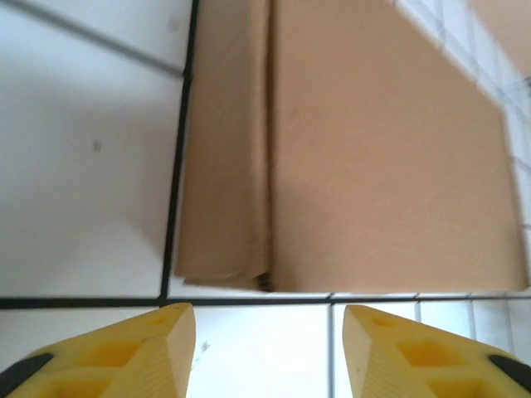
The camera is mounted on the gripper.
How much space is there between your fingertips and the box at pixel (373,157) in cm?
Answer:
The gap is 8.5 centimeters.
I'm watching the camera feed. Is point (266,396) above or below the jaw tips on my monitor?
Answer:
Point (266,396) appears below the jaw tips in the camera image.
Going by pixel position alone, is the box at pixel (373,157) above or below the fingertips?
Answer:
The box at pixel (373,157) appears above the fingertips in the picture.
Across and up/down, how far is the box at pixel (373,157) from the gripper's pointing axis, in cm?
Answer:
The gripper should go 4.6 centimeters right and 2.6 centimeters up.
